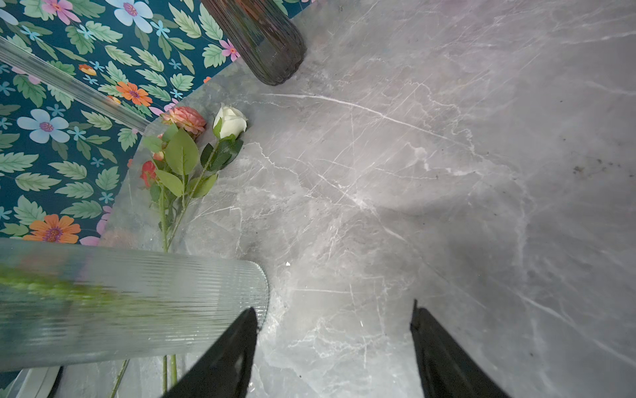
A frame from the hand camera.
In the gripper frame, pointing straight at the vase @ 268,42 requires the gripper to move up.
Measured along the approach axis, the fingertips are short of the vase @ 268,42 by 13.2 in.
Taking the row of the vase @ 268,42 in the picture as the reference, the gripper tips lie below it.
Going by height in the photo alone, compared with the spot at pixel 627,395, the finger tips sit higher.
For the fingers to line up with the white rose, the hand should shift 6.2 in to the left.
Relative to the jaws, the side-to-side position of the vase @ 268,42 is 3.7 in to the left.
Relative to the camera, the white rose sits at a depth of 14.6 in.
